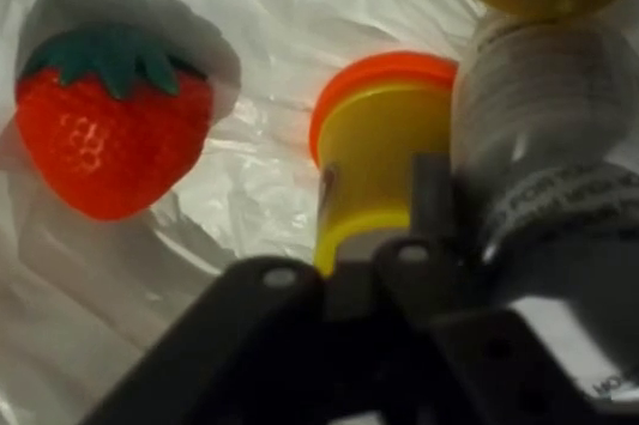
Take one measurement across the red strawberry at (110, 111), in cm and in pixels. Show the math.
Physical span ≈ 4.3 cm
Endpoints: (52, 189), (160, 47)
Span in the image = √((160 − 52)² + (189 − 47)²) = 178 px
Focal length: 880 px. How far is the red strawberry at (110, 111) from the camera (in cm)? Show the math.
Distance from the camera = focal length × physical span / span in the image = 880 × 4.3 / 178 = 21.3 cm
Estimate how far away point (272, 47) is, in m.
0.23
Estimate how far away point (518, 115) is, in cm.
15.8
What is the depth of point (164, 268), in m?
0.26
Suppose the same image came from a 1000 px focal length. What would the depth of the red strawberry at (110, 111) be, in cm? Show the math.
Distance from the camera = focal length × physical span / span in the image = 1000 × 4.3 / 178 = 24.2 cm
